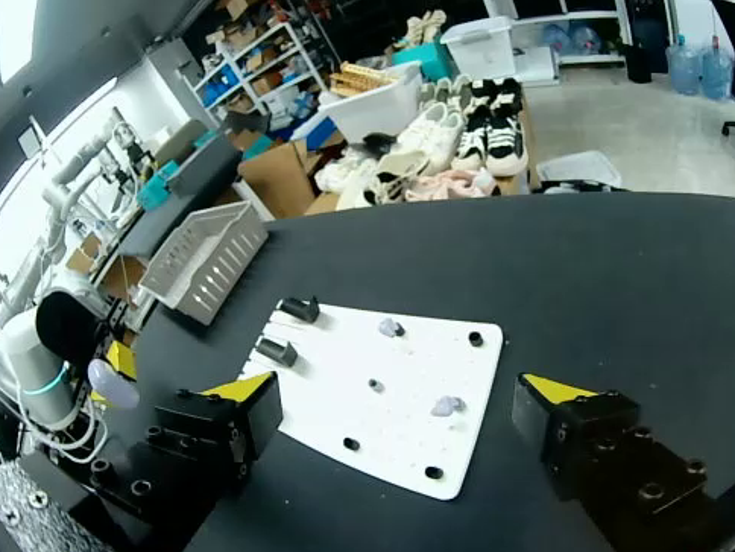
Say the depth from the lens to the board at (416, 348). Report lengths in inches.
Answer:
11.6 inches
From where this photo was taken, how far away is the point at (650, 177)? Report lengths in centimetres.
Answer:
106.0 centimetres
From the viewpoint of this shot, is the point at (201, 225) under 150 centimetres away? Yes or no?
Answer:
yes
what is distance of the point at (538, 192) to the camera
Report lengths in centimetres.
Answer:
108.8 centimetres
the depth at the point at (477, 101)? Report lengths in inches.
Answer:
38.3 inches
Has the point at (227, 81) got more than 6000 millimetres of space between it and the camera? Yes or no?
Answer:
no
